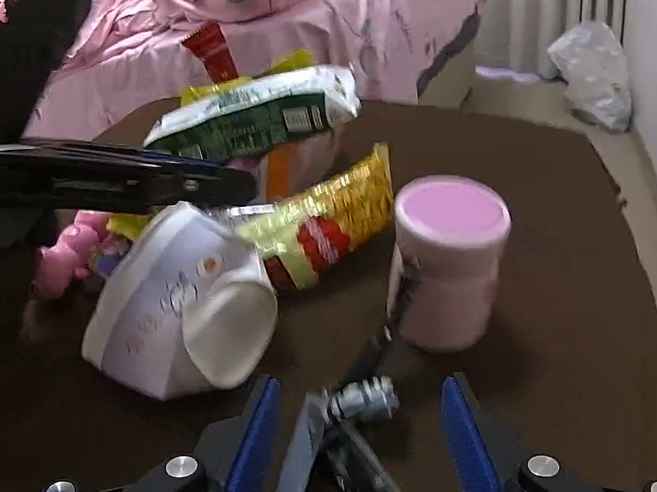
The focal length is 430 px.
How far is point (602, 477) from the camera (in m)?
0.146
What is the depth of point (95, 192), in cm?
13.7
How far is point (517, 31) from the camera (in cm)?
180.0
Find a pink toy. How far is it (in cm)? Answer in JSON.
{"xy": [63, 260], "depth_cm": 22.2}
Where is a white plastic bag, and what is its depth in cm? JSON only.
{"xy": [587, 55], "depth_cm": 135.0}
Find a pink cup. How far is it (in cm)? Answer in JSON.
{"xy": [453, 225], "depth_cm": 16.8}
